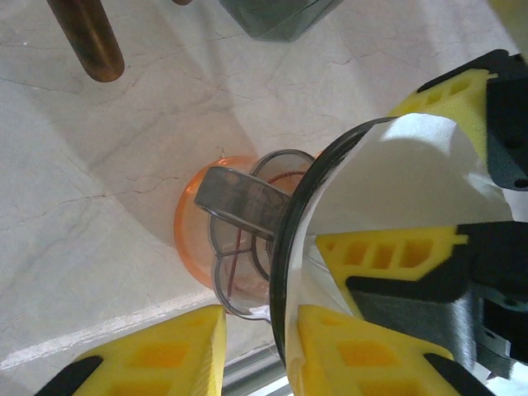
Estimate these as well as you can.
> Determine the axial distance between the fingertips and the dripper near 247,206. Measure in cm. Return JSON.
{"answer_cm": 1.8}
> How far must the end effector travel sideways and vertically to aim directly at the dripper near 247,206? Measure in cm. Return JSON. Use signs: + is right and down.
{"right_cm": -0.4, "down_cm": -2.8}
